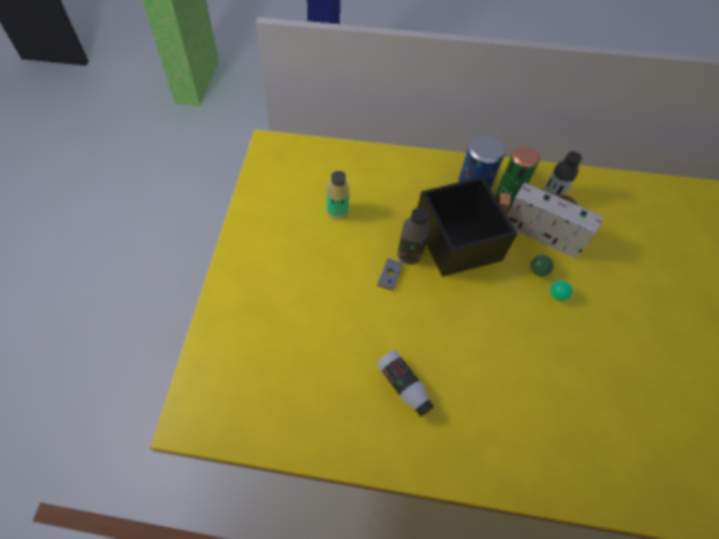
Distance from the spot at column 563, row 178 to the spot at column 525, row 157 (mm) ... 110
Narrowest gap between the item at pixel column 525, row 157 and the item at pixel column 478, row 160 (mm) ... 13
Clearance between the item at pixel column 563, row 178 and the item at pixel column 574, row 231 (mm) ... 64
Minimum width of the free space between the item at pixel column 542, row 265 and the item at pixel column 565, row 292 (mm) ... 19
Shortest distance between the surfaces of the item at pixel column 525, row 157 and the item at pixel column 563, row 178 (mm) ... 50
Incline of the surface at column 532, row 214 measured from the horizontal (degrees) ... 89
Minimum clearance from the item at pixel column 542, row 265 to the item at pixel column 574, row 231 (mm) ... 47
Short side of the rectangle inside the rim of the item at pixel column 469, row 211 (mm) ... 117
